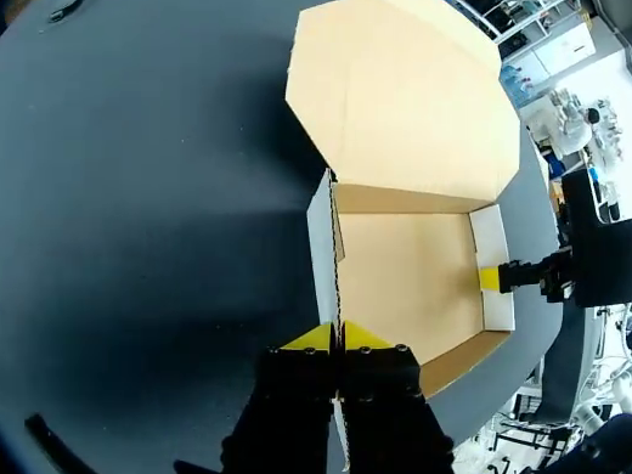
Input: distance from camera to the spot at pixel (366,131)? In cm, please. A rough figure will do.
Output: The spot at pixel (366,131) has a depth from the camera of 13 centimeters.
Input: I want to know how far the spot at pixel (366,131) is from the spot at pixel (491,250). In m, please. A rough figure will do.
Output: The direct distance between the spot at pixel (366,131) and the spot at pixel (491,250) works out to 0.19 meters.
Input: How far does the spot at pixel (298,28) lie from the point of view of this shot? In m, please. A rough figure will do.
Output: The depth of the spot at pixel (298,28) is 0.10 meters.
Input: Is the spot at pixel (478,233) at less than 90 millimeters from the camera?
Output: no
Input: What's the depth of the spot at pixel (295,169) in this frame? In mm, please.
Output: The spot at pixel (295,169) sits 177 millimeters from the camera.
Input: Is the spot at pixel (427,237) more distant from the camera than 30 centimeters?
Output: no
